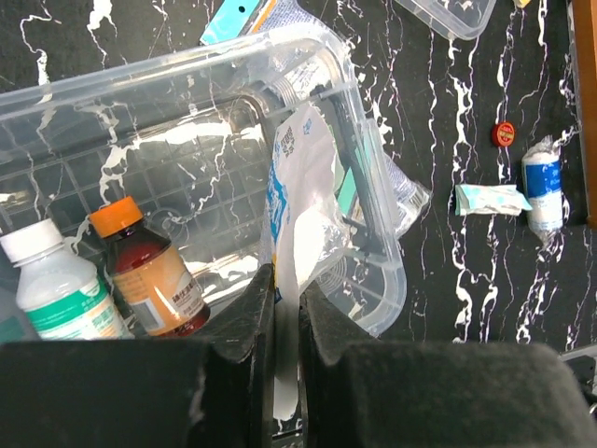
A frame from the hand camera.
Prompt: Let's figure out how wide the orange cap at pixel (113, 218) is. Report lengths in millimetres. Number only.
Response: 16

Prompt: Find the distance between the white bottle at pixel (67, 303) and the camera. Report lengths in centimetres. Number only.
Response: 21.1

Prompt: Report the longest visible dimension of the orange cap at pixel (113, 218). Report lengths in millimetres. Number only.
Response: 28

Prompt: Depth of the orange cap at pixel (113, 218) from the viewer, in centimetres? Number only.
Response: 22.4

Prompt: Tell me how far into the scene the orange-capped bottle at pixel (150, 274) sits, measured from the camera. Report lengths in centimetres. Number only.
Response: 22.7

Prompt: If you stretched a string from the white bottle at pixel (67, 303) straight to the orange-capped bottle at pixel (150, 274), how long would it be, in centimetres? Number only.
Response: 4.8

